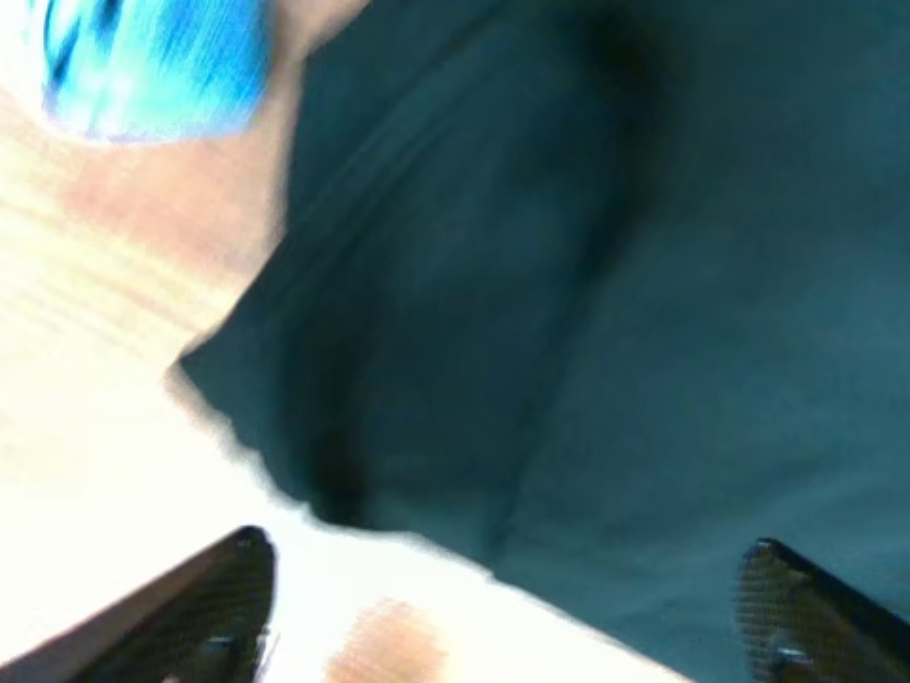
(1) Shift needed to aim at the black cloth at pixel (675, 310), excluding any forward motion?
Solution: 48 mm to the right, 2 mm up.
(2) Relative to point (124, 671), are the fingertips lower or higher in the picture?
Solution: Higher.
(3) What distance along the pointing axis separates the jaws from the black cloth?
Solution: About 94 mm.
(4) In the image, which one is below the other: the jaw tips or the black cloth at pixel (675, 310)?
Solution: The jaw tips.
